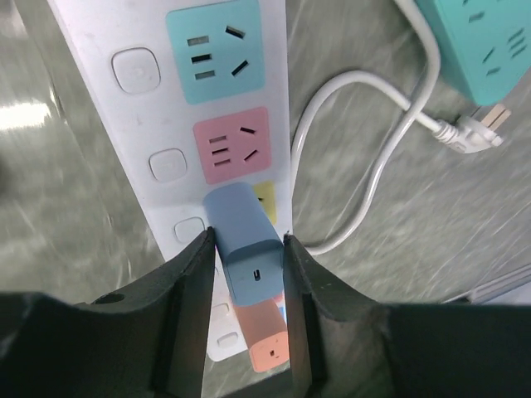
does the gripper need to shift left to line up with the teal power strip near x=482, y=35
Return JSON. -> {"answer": false}
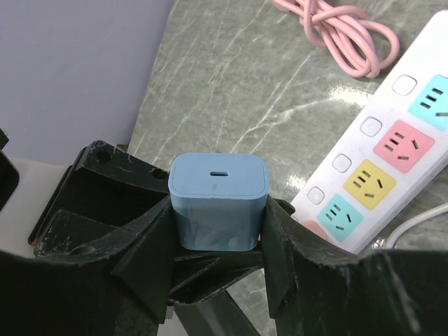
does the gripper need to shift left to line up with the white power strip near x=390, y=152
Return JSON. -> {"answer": false}
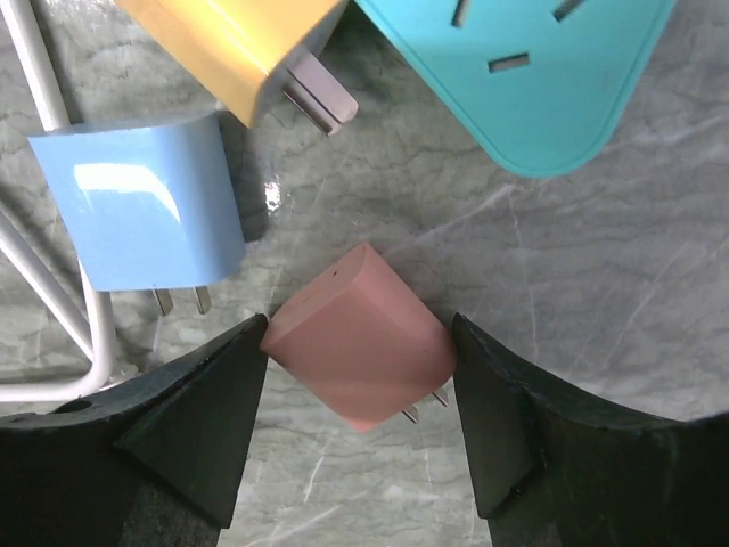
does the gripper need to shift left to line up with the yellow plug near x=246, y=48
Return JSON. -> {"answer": true}
